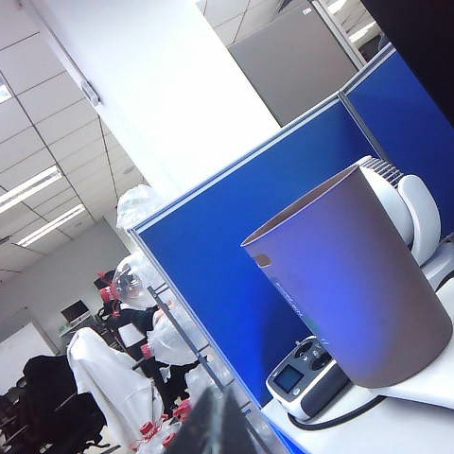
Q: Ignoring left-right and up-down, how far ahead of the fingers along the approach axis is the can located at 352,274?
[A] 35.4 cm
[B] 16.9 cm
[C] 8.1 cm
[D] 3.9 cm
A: A
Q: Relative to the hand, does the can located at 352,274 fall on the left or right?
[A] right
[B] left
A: A
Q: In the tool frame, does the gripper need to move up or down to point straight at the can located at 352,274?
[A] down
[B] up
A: A
